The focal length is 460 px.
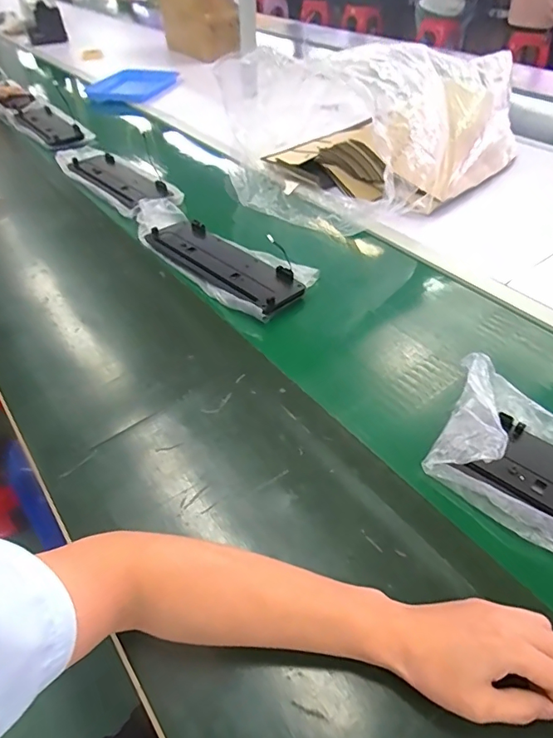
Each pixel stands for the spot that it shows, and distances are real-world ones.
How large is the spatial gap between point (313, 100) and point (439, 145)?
44.3 cm

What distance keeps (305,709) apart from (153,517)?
24.0 cm

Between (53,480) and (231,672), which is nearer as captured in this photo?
(231,672)

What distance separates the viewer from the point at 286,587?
1.332ft

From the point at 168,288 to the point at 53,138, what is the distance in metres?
0.85

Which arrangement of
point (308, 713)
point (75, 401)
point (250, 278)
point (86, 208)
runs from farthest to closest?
point (86, 208)
point (250, 278)
point (75, 401)
point (308, 713)

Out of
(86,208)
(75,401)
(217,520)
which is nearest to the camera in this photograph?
(217,520)

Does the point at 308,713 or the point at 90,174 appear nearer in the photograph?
the point at 308,713

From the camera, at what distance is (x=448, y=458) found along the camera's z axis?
1.779ft

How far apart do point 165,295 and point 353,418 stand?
0.39m

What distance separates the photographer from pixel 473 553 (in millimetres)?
489

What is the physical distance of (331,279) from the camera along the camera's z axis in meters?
1.13

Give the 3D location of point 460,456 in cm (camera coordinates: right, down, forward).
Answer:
(21.3, 10.1, 53.6)

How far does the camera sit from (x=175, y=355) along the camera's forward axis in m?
0.69

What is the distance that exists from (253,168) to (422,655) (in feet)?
3.49

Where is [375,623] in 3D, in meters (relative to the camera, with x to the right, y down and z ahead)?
(0.082, 0.210, 0.383)

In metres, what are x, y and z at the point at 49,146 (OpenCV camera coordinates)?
(-0.616, -0.602, 1.256)

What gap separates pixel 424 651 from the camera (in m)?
0.37

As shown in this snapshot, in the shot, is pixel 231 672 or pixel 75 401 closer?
pixel 231 672

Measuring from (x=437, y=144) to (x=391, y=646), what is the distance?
0.90m

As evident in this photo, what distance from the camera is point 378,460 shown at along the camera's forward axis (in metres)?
0.55

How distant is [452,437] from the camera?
554 mm

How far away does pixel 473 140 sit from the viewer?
1058 mm
